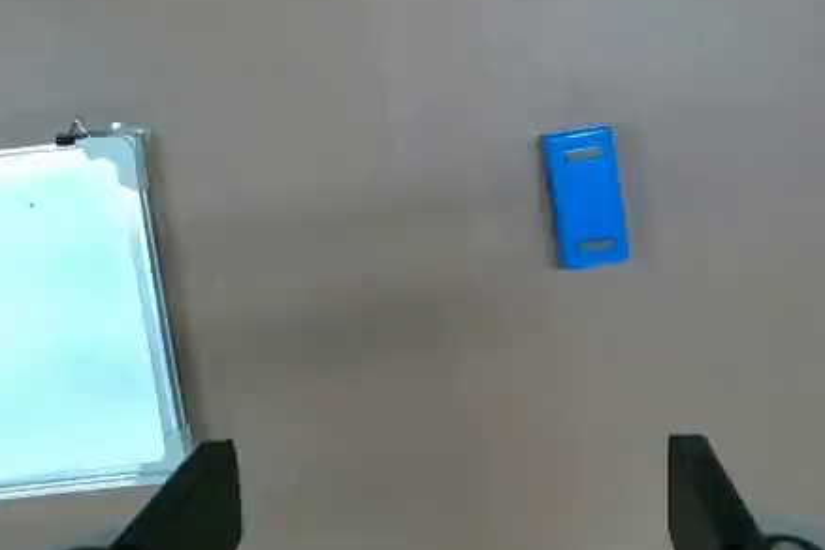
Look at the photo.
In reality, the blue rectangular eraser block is 54 mm wide.
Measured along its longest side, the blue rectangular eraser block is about 109 mm.
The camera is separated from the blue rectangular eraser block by 565 mm.
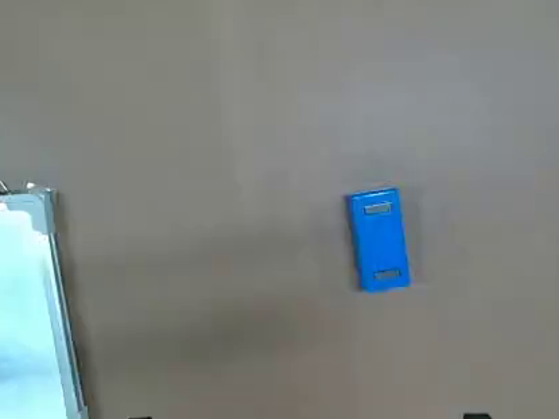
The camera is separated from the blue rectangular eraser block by 557 mm.
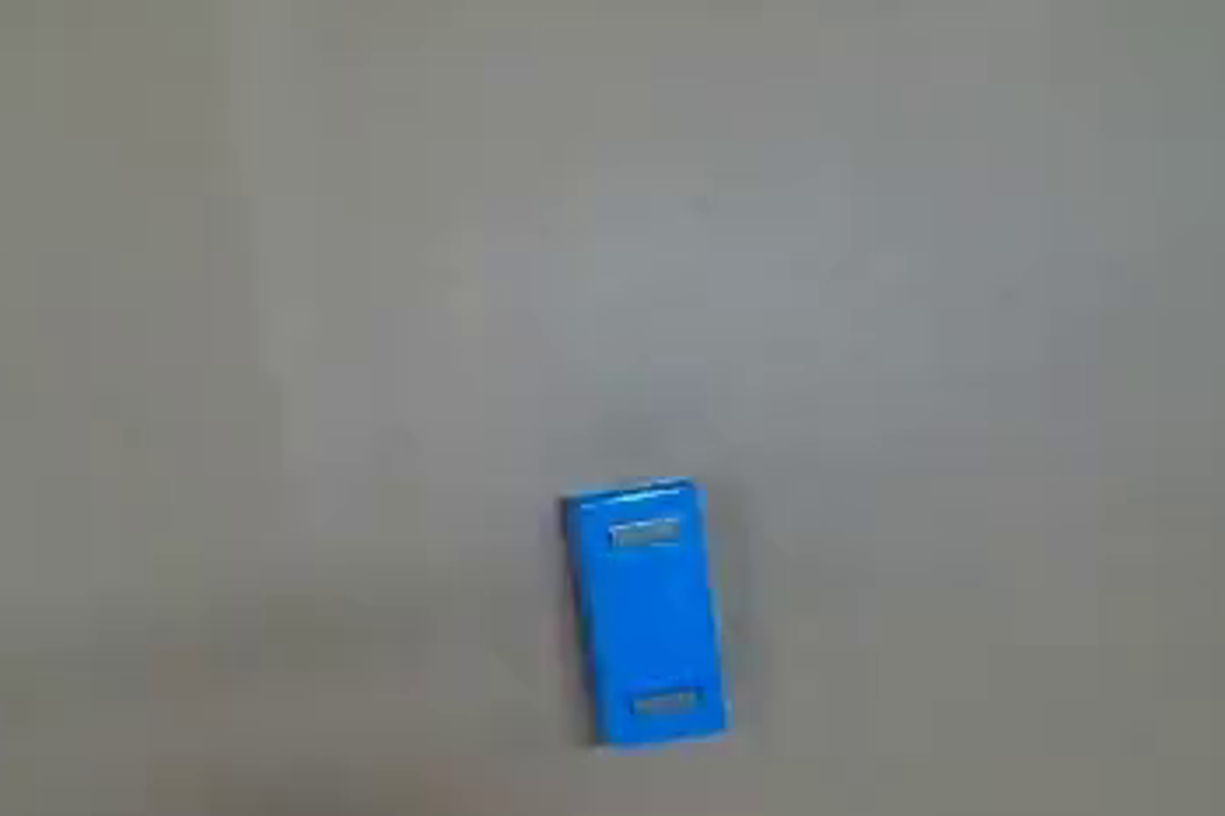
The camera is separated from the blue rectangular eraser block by 562 mm.
